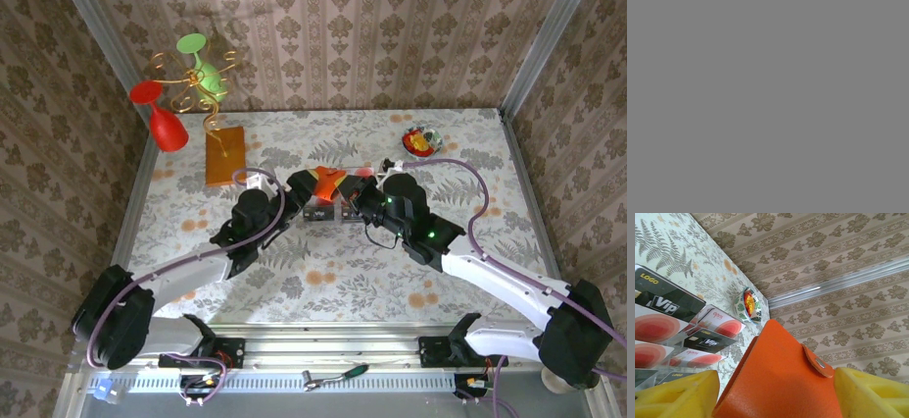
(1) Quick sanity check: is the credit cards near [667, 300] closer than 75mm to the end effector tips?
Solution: Nope.
